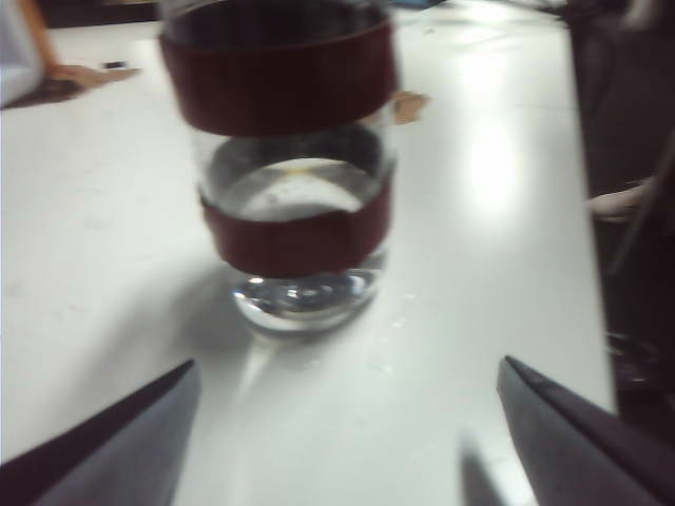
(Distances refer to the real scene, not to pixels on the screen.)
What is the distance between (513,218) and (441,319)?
7.5 centimetres

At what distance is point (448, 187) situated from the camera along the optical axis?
9.58 inches

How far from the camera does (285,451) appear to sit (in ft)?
0.473

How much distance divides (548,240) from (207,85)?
158 mm

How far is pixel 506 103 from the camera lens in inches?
12.41

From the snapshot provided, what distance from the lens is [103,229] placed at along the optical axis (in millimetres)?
226

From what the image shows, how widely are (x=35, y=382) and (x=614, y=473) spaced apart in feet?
0.587

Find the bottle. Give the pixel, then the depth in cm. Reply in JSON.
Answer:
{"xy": [285, 178], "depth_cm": 13.3}

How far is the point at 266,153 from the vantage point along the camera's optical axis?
0.418 ft

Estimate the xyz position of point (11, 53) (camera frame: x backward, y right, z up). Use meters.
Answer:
(-0.324, -0.228, 0.137)

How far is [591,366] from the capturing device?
16.0 cm

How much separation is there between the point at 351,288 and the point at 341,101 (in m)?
0.072

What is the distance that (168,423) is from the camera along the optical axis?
9.0cm

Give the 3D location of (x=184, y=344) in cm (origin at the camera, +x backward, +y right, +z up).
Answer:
(-17.5, -5.9, -3.3)

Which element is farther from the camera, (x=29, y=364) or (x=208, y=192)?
(x=29, y=364)

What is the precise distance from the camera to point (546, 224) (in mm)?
219

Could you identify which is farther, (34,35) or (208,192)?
(34,35)

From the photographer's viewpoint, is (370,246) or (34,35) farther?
(34,35)
